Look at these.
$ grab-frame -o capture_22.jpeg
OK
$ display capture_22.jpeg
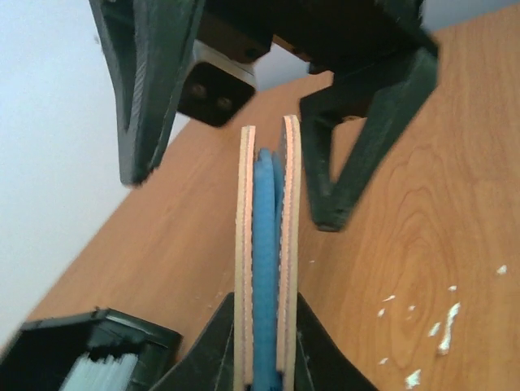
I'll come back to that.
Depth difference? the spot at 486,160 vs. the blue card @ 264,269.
205 mm

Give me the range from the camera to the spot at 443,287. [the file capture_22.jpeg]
218 mm

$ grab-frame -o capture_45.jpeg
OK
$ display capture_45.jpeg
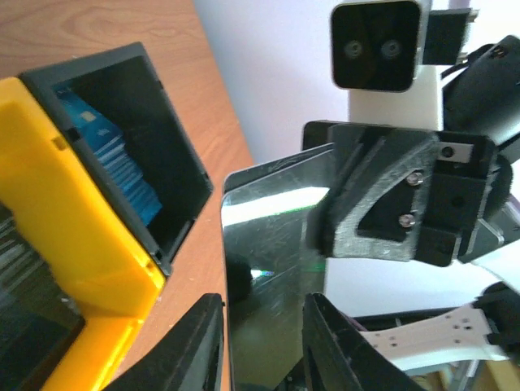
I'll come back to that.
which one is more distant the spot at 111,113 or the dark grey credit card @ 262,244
the spot at 111,113

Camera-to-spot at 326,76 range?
633 mm

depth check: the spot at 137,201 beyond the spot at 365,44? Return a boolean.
true

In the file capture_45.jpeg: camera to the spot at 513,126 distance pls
196 mm

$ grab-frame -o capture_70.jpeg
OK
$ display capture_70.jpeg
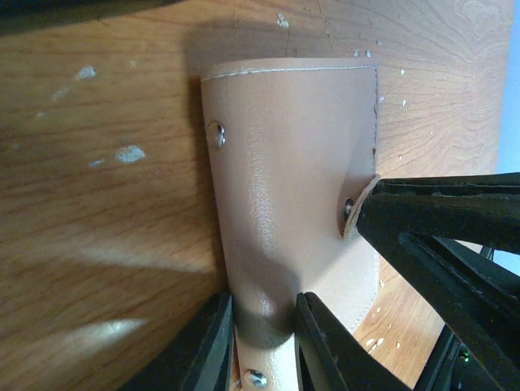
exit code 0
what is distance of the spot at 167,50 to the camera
76 mm

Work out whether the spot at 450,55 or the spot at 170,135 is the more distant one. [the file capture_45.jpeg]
the spot at 170,135

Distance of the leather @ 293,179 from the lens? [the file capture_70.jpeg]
87 mm

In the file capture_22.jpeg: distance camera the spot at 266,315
68 mm

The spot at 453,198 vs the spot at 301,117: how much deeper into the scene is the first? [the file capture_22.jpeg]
100 mm

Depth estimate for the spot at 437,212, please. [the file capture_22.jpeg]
263 mm

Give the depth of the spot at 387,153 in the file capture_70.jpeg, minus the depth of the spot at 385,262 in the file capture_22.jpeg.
-76 mm

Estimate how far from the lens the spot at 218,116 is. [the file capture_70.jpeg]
76 mm

